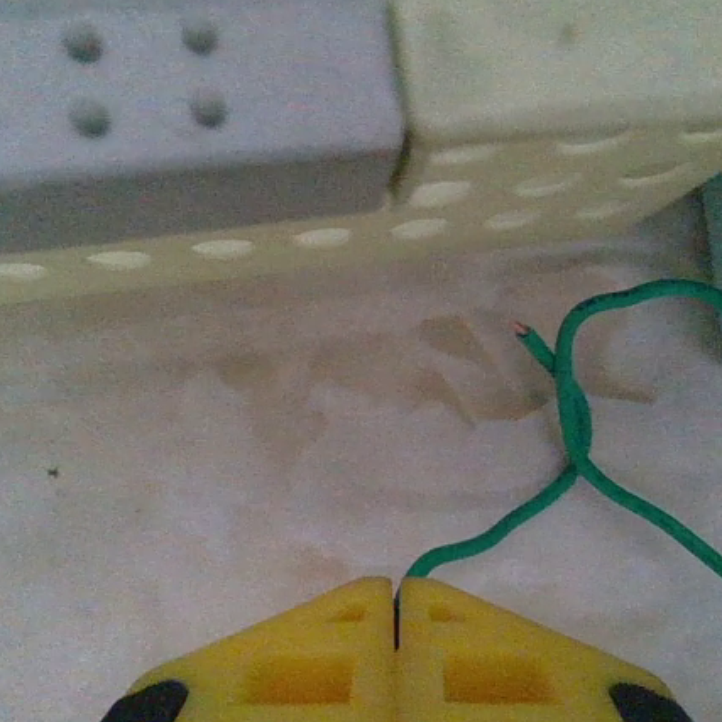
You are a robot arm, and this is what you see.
I'd like to know the vertical offset, gripper frame, from my fingers' line to the pale yellow perforated basket at x=577, y=95. Give it in m. up: 0.069 meters
need to line the fingers up with the pale yellow perforated basket at x=577, y=95, which way, left or right? right
Find the depth of the pale yellow perforated basket at x=577, y=95. Give it in m. roughly 0.039 meters
